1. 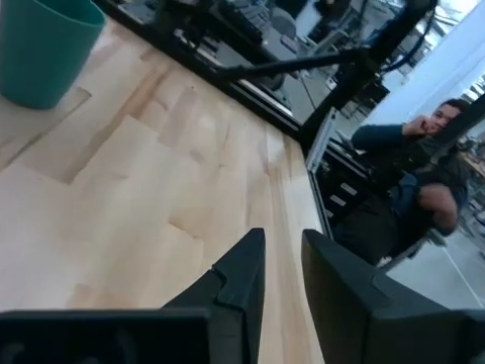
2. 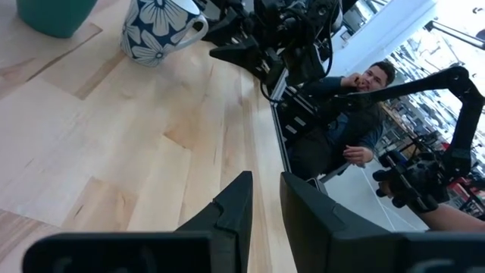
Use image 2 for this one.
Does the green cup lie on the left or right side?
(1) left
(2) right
1
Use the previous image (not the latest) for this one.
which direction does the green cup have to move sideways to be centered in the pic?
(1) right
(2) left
1
